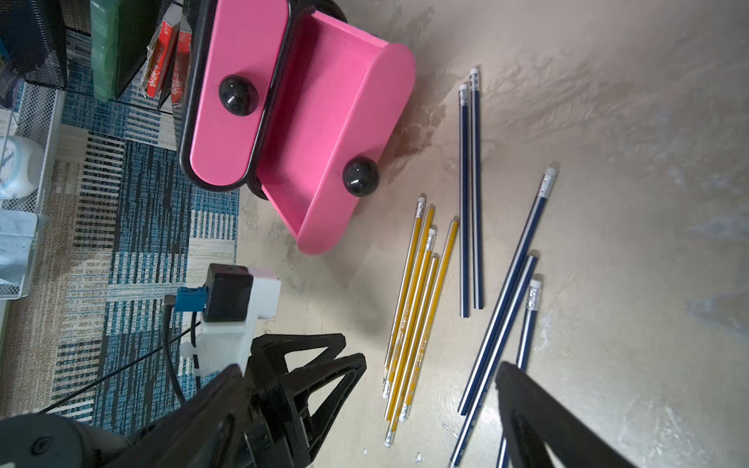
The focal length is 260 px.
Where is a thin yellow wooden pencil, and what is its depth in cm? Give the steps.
Location: (422, 200)
Opposite edges: (386, 379), (423, 196)
Size in pixels = sqrt((423 - 386)**2 + (379 - 196)**2) = 187 px
Actual size ~ 18.6 cm
Distance from the camera = focal length * actual size / size in pixels = 260 * 18.6 / 187 = 25.9 cm
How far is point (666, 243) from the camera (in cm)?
14.3
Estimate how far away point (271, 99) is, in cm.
25.6
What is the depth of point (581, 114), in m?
0.175
